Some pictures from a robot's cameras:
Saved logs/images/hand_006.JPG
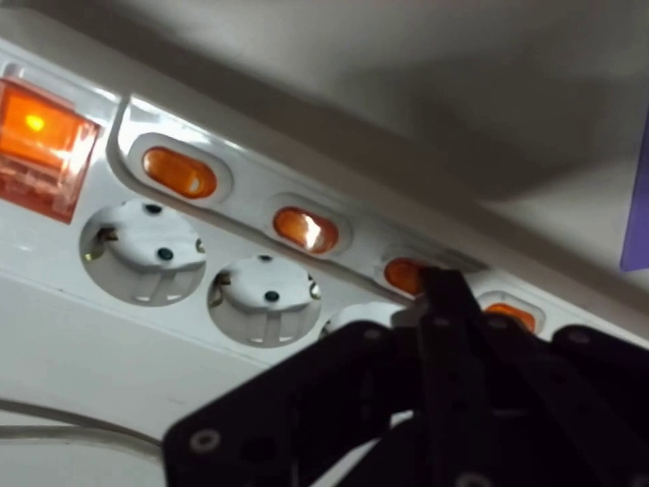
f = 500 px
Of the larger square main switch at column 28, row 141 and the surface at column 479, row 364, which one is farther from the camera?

The larger square main switch at column 28, row 141.

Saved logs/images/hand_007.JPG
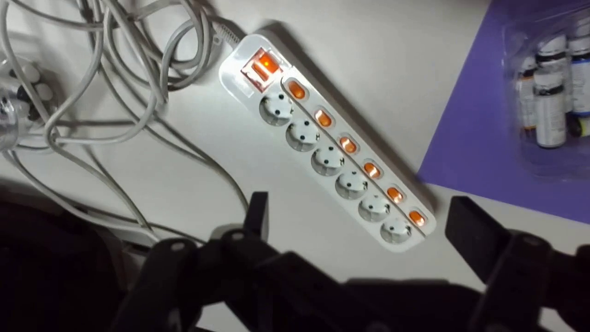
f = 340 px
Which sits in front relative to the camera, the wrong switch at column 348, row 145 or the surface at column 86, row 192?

The wrong switch at column 348, row 145.

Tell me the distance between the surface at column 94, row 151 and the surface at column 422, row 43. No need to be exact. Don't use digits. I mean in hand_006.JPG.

Eleven centimetres.

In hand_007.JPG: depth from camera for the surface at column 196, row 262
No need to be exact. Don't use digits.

Eleven centimetres.

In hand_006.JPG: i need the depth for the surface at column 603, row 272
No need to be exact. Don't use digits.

Twenty-two centimetres.

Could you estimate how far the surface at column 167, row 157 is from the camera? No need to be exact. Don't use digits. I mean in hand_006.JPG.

Fifteen centimetres.

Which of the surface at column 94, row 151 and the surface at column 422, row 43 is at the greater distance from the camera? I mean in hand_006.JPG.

The surface at column 422, row 43.

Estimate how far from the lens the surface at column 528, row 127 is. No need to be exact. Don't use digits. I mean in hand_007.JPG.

Thirty-six centimetres.

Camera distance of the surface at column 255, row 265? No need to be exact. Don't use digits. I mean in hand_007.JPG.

Ten centimetres.

